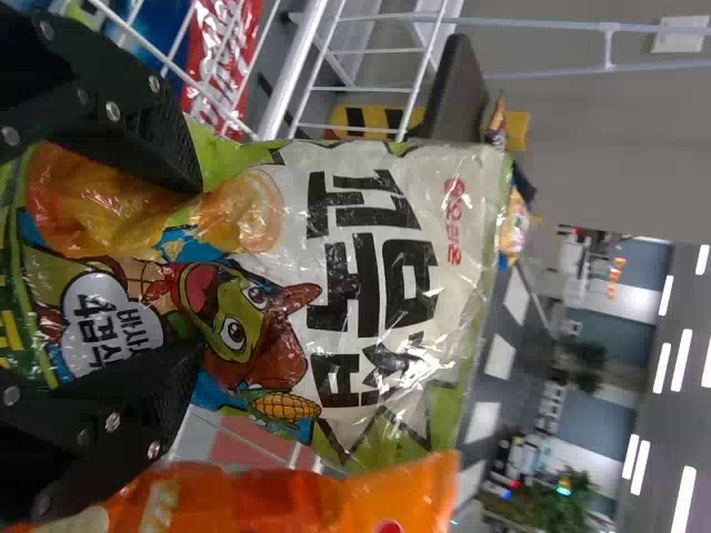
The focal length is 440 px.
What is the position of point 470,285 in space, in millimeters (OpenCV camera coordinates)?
(50, 10, 199)

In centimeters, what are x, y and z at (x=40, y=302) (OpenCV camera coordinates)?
(-10.9, 1.3, 14.8)

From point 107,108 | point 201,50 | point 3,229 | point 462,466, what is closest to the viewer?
point 107,108

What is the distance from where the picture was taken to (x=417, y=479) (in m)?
0.171

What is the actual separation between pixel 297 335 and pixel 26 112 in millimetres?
108

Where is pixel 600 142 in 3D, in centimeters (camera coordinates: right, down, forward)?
(76.0, -38.5, 137.6)

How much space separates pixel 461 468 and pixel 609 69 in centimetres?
529.7

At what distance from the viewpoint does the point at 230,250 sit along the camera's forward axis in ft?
0.516

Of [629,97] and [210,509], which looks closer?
[210,509]

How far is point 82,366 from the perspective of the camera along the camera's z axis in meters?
0.157

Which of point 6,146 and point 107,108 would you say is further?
point 107,108

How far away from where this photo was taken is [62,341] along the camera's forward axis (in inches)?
6.02

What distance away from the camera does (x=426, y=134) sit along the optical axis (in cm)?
97.4

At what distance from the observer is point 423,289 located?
180 mm

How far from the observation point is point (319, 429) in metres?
0.171

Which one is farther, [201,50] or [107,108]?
[201,50]

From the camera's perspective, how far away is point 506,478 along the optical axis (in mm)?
7409

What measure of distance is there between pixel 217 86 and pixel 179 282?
161mm

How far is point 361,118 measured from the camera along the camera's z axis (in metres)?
1.783

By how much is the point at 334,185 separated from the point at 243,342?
0.072 meters

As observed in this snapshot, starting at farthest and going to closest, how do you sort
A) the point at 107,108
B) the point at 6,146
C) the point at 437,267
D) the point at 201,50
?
1. the point at 201,50
2. the point at 437,267
3. the point at 107,108
4. the point at 6,146

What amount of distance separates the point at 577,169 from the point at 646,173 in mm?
206

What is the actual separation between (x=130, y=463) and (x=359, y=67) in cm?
192.6
